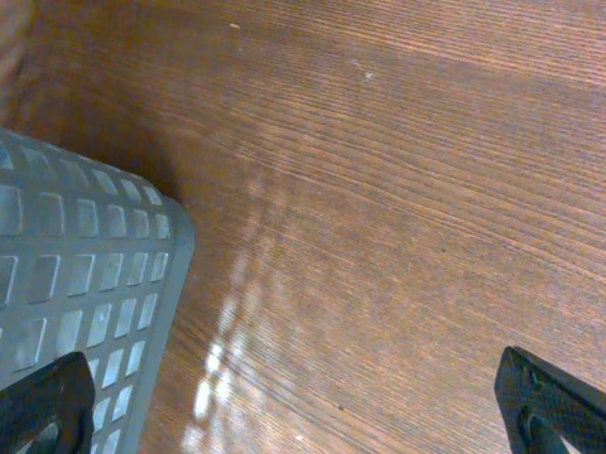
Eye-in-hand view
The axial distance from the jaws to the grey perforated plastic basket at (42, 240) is 10.3 cm.
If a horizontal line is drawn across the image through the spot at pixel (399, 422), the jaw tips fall above it.
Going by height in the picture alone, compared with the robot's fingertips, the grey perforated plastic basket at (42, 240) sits higher.
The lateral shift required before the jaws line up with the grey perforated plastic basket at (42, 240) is 12.3 cm to the left.
